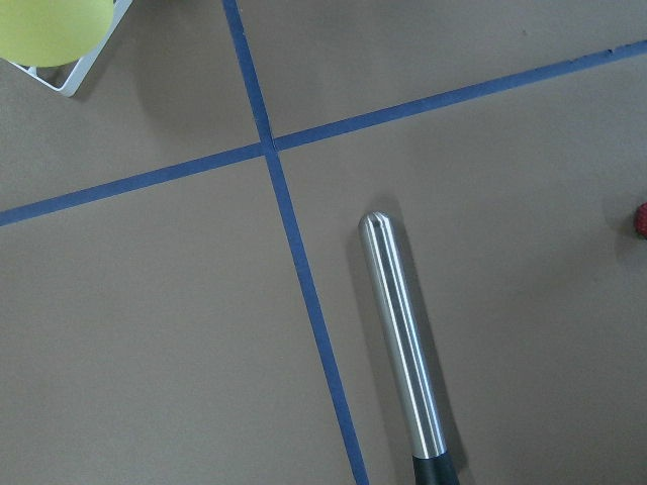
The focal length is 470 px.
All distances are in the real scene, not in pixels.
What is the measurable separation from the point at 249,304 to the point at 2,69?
0.807ft

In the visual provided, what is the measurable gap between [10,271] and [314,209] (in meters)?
0.223

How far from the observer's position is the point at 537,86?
1.140 feet

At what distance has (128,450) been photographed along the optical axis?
1.109 feet

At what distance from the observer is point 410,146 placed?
0.345m

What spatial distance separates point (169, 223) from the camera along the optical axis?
1.114 feet

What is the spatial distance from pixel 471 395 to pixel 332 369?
0.104 m

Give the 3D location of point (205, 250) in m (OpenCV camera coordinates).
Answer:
(-0.086, 0.003, 0.340)

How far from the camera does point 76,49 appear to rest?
0.256 m

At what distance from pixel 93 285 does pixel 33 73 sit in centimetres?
15.5

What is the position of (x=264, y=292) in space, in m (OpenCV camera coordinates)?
(-0.043, 0.034, 0.341)

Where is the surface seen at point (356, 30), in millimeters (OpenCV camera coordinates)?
(24, -157, 344)

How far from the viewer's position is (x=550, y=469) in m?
0.346

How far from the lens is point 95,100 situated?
338 mm

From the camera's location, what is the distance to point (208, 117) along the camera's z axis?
0.341 meters

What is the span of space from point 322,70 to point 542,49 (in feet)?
0.536

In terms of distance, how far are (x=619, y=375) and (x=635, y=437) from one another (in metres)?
0.048

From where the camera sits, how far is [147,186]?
0.339 metres
